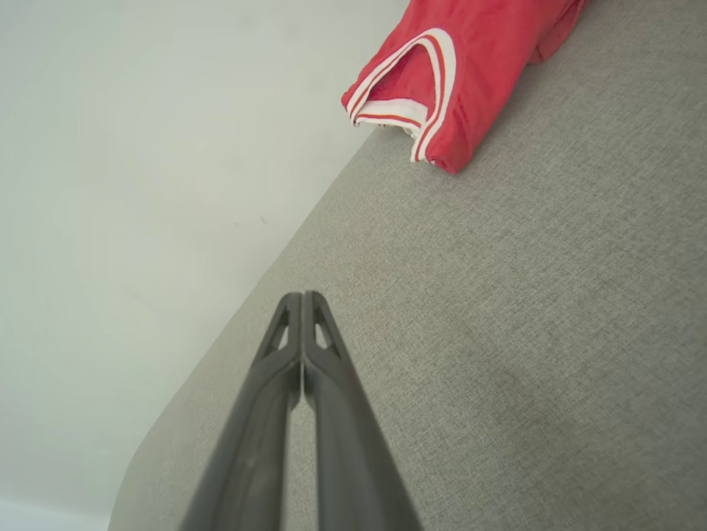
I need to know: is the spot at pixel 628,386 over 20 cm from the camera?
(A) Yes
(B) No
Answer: B
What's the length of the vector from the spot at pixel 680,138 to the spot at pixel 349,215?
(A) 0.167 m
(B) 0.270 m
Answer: B
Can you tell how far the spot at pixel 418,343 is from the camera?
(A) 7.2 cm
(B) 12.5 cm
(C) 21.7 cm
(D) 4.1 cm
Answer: C
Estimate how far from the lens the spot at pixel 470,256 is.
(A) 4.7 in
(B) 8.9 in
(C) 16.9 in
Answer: B
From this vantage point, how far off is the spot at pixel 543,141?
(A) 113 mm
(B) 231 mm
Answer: B
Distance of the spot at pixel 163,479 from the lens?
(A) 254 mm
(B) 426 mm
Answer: B
